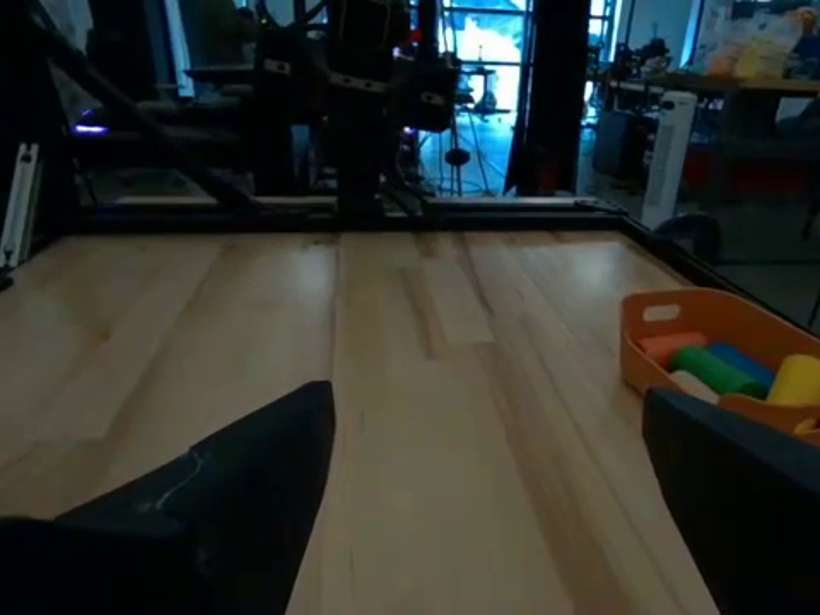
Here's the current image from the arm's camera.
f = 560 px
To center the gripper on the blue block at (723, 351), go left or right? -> Compared with the jaws, the blue block at (723, 351) is off to the right.
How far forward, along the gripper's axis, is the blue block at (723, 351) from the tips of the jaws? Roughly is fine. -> To be level with the blue block at (723, 351), the gripper must still advance 28 centimetres.
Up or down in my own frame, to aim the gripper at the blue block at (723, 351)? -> In the gripper's own frame, pointing straight at the blue block at (723, 351) requires the gripper to move down.
